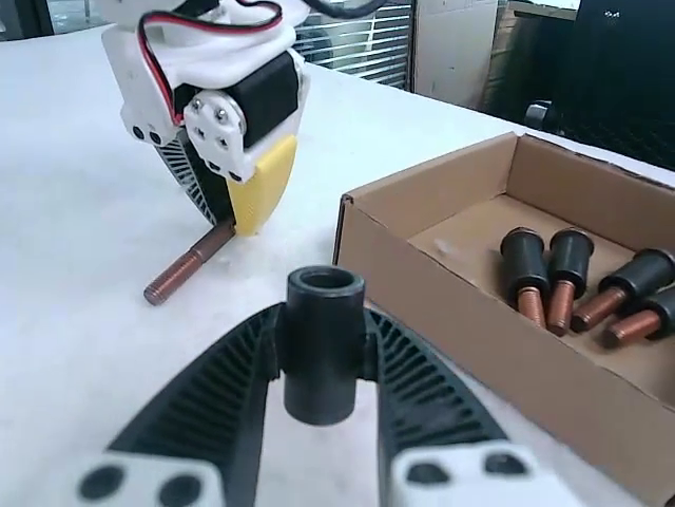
Prompt: So how far is the spot at pixel column 419, row 329 from the black sleeve seen at column 325, row 360? Tell me briefly.
Response: Looks like 8.6 cm.

Prompt: What is the depth value of the black sleeve seen at column 325, row 360? Tell me briefly.
Response: Maybe 11.8 cm.

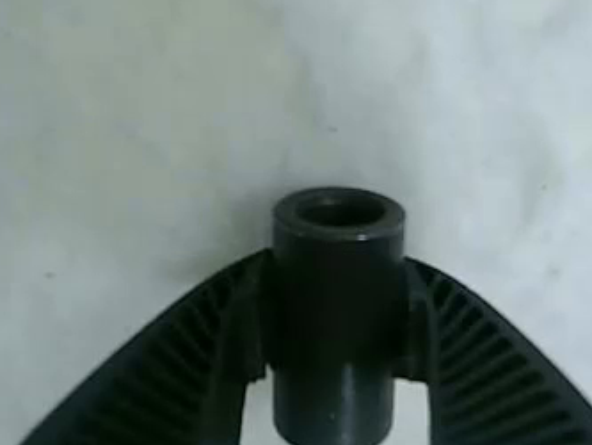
Prompt: So how far is the spot at pixel column 214, row 289 from the black sleeve seen at column 336, row 319? Tell me briefly.
Response: Looks like 2.0 cm.

Prompt: What is the depth value of the spot at pixel column 363, row 431? Tell me briefly.
Response: Maybe 13.3 cm.

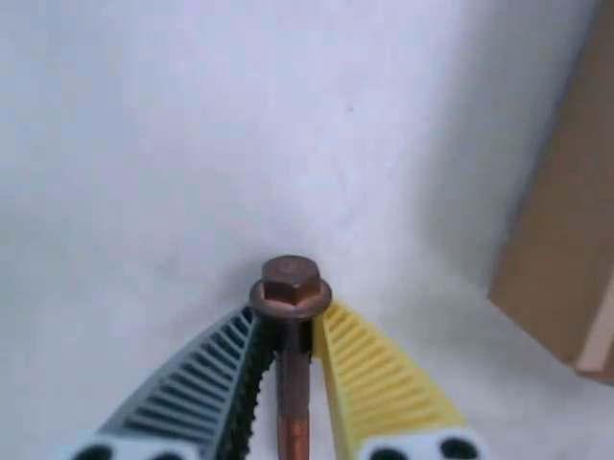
Prompt: So how far is the spot at pixel column 541, row 377 from the copper bolt seen at column 292, row 315? Tell me briefly.
Response: Looks like 8.6 cm.

Prompt: What is the depth value of the copper bolt seen at column 292, row 315? Tell me briefly.
Response: Maybe 10.7 cm.

